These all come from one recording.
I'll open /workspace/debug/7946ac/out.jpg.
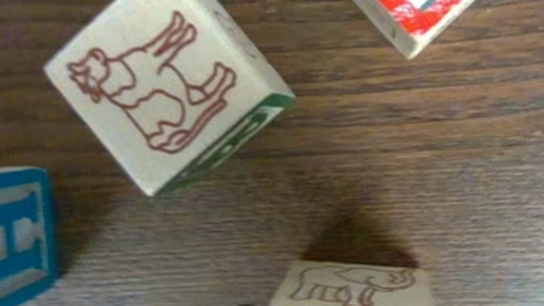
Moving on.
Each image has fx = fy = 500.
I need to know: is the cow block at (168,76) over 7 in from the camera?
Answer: no
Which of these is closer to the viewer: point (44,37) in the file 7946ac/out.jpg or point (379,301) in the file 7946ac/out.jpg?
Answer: point (379,301) in the file 7946ac/out.jpg
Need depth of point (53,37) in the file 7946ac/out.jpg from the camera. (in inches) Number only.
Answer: 5.1
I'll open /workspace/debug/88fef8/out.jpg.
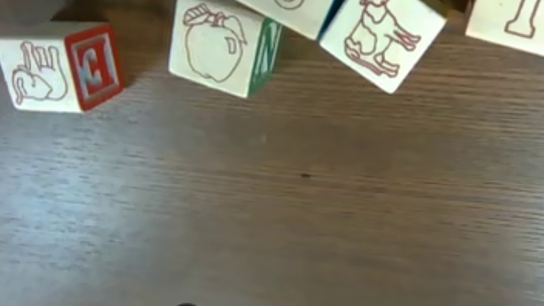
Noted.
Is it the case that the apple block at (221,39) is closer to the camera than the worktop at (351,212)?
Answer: yes
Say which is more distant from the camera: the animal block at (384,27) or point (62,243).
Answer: point (62,243)
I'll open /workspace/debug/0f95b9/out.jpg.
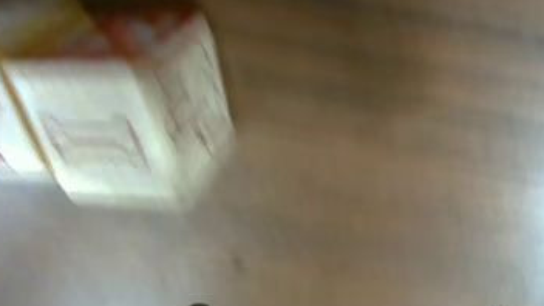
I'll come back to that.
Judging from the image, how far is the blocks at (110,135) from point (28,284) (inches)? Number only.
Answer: 4.9
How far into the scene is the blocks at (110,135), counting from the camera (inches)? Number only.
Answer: 4.2
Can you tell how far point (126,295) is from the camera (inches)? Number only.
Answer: 7.5
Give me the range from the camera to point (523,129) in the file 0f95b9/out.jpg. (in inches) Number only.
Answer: 4.3
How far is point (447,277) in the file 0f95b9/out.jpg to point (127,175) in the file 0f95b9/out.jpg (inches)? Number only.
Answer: 3.6
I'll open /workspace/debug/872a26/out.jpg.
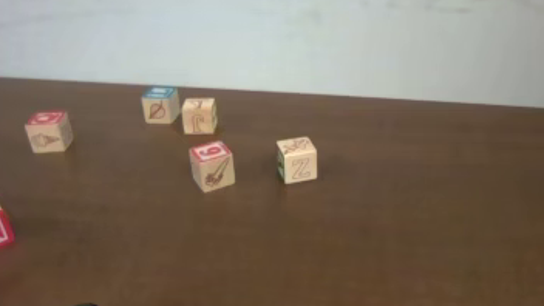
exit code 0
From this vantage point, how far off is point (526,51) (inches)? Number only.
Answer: 21.5
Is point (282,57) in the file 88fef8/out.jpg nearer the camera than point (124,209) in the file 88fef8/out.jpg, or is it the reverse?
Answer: point (282,57) in the file 88fef8/out.jpg
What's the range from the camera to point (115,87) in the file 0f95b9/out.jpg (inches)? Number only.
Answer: 3.9
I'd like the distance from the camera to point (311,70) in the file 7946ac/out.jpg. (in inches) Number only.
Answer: 4.6
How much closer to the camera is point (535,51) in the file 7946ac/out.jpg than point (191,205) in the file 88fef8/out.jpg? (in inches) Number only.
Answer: 5.6
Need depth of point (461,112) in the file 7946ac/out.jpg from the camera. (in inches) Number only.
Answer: 4.3
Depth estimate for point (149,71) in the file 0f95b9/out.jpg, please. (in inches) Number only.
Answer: 3.8
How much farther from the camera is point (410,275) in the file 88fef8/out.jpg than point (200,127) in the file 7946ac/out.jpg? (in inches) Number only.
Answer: 5.3
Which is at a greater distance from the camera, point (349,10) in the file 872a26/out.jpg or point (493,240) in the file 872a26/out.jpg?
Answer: point (349,10) in the file 872a26/out.jpg
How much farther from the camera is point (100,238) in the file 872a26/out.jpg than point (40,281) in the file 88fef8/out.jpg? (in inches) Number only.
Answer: 4.0
